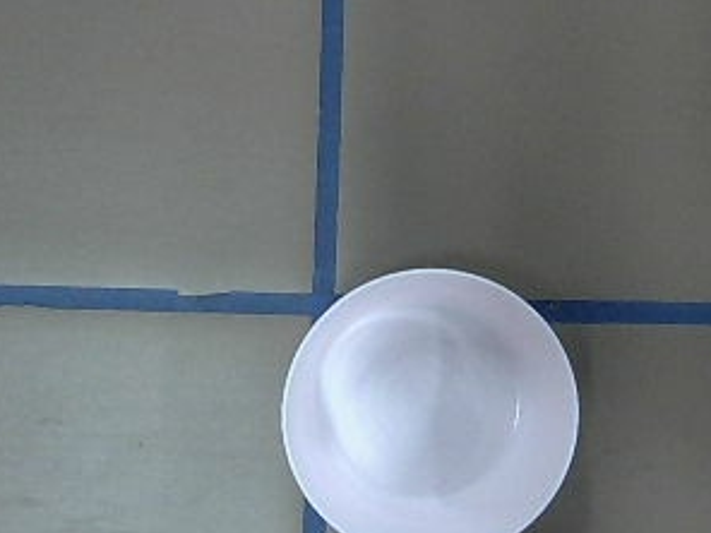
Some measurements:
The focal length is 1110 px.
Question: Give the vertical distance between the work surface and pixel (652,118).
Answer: ~0.0 centimetres

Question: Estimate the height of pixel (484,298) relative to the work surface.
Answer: ~2.1 centimetres

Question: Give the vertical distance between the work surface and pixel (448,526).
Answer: ~2.0 centimetres

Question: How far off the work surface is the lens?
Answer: ~49.3 centimetres

